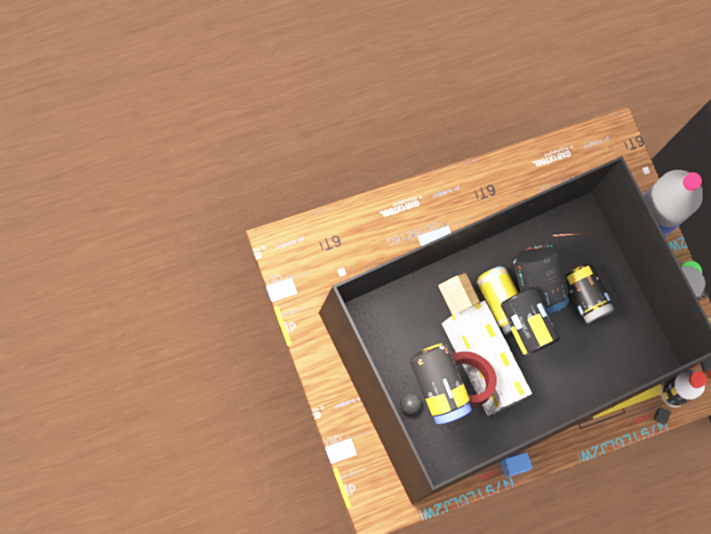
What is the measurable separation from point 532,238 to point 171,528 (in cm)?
124.1

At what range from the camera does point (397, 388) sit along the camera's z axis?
337.1cm

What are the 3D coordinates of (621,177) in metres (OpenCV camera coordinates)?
(0.497, -0.167, 3.344)

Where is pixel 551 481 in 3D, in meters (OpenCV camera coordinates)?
(0.474, 0.517, 4.337)

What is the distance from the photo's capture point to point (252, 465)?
4248mm

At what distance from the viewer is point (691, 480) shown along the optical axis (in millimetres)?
4385

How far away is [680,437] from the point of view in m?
4.408

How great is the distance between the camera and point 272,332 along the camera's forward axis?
4333mm

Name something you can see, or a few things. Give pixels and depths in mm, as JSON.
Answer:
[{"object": "cube", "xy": [662, 416], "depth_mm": 3407}, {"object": "block", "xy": [516, 465], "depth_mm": 3328}]

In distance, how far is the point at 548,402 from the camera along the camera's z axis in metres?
3.404

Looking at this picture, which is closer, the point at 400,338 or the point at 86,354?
the point at 400,338

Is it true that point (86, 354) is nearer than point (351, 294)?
No

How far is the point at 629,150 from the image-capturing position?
3.554 m

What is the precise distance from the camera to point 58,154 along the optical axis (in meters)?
4.368

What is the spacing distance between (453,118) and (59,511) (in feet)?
4.514

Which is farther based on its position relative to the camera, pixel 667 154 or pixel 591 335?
pixel 667 154

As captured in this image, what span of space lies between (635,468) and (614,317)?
1.009 meters

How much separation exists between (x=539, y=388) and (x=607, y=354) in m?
0.151
